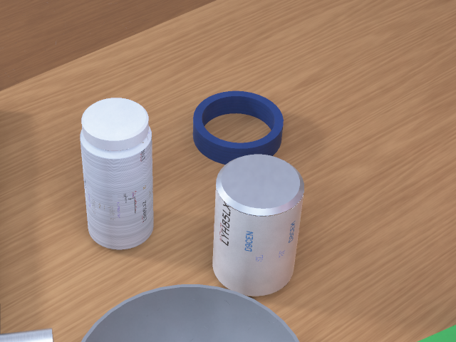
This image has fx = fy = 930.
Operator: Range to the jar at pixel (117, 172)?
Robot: about 0.790 m
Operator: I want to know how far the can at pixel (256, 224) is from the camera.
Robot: about 0.761 m
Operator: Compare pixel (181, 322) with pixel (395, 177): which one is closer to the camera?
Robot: pixel (181, 322)
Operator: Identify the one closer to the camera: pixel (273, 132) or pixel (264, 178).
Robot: pixel (264, 178)
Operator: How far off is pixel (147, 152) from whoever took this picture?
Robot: about 0.798 m
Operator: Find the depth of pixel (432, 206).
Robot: about 0.921 m
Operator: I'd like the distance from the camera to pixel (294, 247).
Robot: about 0.810 m
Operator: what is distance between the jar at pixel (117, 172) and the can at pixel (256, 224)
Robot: about 0.127 m
